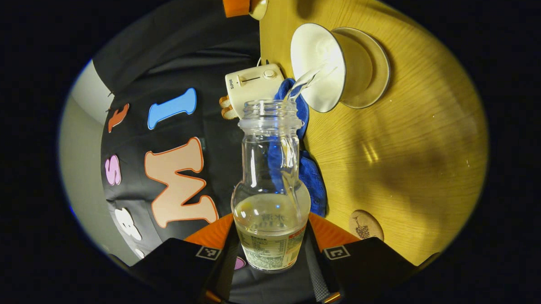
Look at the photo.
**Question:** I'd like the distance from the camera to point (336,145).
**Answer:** 20.1 cm

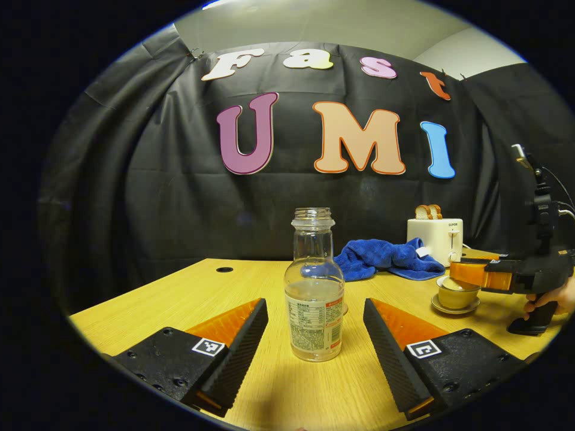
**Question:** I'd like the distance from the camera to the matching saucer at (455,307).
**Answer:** 16.0 cm

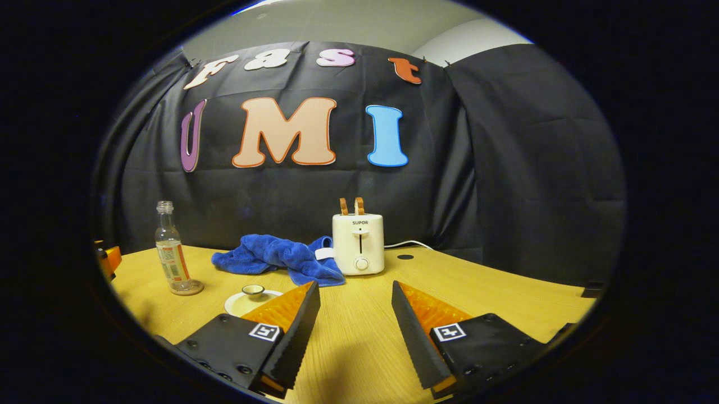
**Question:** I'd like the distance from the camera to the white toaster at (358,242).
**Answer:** 43.5 cm

